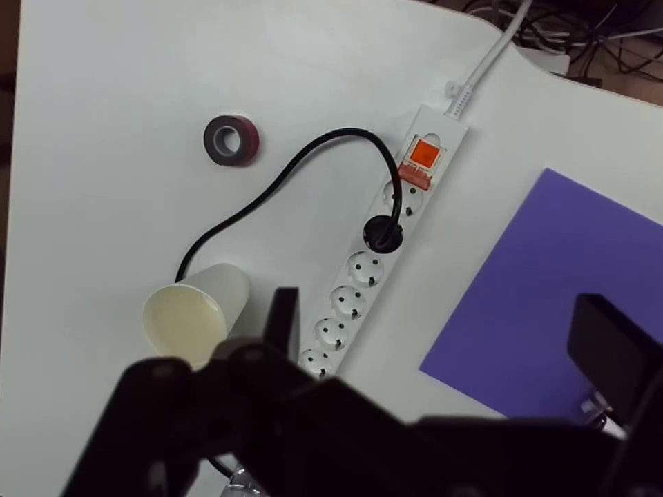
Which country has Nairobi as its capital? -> Kenya
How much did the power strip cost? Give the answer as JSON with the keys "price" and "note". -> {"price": null, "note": "The photo can't show what the power strip cost."}
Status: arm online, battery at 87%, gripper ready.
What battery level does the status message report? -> 87%
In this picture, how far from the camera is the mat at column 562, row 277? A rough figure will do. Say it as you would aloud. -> fifty-one centimetres
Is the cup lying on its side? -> Yes, it's on its side.
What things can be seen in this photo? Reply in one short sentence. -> A power strip with a plug in it, a roll of tape, a pale cup, a purple sheet and some cables are in view.
